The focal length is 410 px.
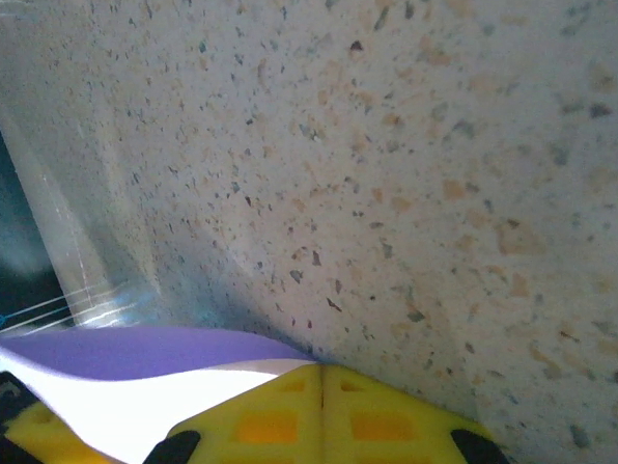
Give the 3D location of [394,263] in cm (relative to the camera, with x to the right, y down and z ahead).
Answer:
(1.4, 0.5, 6.6)

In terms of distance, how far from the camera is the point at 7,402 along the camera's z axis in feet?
0.59

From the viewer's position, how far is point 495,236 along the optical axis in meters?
0.05

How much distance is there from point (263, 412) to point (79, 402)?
7.0 centimetres

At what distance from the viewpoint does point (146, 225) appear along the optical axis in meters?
0.17

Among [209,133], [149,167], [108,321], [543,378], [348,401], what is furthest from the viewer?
[108,321]

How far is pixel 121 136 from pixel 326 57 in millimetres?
119

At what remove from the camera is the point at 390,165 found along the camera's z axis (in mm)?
61

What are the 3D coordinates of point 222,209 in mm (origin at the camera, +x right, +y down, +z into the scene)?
(-23, -6, 109)

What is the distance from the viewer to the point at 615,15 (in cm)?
3.6

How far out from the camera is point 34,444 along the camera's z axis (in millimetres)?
165

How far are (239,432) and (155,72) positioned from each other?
0.316 ft

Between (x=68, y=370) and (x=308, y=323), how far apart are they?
0.201 feet

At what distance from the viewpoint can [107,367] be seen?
0.330ft

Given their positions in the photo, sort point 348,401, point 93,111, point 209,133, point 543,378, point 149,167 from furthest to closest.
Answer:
point 93,111 > point 149,167 > point 209,133 > point 348,401 > point 543,378

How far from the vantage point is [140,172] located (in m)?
0.15

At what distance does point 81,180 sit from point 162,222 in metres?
0.12

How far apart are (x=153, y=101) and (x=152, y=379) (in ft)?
0.26

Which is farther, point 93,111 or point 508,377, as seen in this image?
point 93,111

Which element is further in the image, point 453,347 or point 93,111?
point 93,111

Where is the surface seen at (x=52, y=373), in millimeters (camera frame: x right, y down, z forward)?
(-63, 35, 100)

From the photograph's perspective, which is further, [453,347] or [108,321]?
[108,321]

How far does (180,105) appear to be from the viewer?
10.8 centimetres
